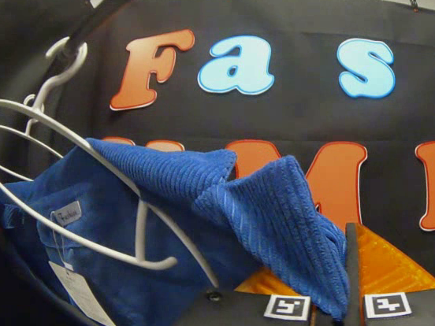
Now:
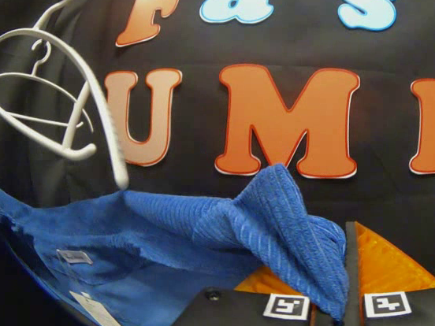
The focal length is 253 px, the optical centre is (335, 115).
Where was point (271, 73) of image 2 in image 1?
[279, 149]
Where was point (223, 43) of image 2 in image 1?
[226, 116]
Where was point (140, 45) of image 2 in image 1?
[136, 111]
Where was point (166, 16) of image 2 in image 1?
[162, 82]
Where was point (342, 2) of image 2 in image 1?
[342, 70]
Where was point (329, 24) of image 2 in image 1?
[331, 93]
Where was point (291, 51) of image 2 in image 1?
[297, 125]
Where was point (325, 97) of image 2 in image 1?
[335, 170]
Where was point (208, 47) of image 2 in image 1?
[210, 120]
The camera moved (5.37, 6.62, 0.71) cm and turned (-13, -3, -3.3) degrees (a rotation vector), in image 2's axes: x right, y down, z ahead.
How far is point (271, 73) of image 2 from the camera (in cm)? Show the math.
Match in image 1: (279, 149)
Lens distortion: too large to triangulate
Estimated depth ≈ 65.1 cm
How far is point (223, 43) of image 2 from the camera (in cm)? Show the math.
Match in image 1: (226, 116)
Lens distortion: too large to triangulate
Estimated depth ≈ 65.0 cm
